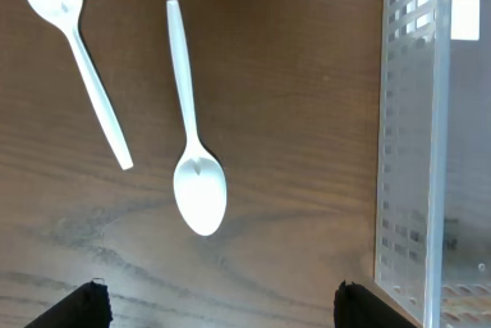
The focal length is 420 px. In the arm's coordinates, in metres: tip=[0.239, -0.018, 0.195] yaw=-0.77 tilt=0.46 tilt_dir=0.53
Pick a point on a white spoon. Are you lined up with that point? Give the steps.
White spoon: pixel (198, 181)
Going straight down, the gripper lands at: (178, 200)
Gap right in the picture ≈ 0.014 m
Gap up in the picture ≈ 0.014 m
Picture right, in the arm's axes = (cos(yaw), sin(yaw)) = (cos(-0.77), sin(-0.77)) = (0.718, -0.696)
Picture up, in the arm's axes = (-sin(yaw), cos(yaw)) = (0.696, 0.718)
Move = gap right × picture right + gap up × picture up = 0.014 × (0.718, -0.696) + 0.014 × (0.696, 0.718) = (0.020, 0.000) m
Target = tip + move = (0.239, -0.018) + (0.020, 0.000) = (0.259, -0.018) m
Length of the move = √(0.020² + 0.000²) = 0.02000 m
Lined up (within 0.02 m)? 0.02000 ≥ 0.02, so no
